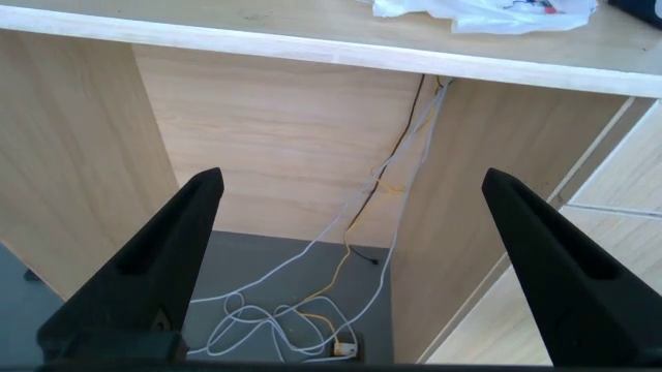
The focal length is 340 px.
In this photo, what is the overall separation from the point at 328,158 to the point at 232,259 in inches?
21.19

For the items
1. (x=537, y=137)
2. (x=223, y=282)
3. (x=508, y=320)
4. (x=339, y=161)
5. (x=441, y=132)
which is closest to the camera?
(x=537, y=137)

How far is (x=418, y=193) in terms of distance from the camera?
0.942m

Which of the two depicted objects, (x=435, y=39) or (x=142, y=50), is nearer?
(x=435, y=39)

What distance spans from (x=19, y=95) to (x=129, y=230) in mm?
431

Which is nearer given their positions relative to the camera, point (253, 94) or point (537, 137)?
point (537, 137)

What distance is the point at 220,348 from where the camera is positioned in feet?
3.401

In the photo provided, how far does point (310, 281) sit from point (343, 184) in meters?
0.363

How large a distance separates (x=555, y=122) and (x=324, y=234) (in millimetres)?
930

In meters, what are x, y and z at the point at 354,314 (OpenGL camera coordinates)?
(0.078, -0.393, -1.110)

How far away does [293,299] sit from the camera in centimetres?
113.4

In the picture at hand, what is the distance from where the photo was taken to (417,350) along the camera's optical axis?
0.824 metres

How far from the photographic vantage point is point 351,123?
0.906m

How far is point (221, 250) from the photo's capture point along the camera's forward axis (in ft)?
4.126

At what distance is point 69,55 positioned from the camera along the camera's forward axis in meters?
0.651

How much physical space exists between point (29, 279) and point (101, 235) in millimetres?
621

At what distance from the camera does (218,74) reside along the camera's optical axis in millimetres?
847

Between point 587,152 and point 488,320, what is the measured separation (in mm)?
345

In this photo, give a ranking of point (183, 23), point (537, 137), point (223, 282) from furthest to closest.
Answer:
point (223, 282)
point (537, 137)
point (183, 23)

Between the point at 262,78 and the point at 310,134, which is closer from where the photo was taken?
the point at 262,78

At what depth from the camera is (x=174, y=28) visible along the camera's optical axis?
23.3cm

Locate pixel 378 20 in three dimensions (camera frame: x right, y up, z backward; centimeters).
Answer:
(3.9, 13.9, -27.4)

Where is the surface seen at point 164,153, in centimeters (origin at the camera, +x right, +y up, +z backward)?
(-49.4, 11.9, -102.6)
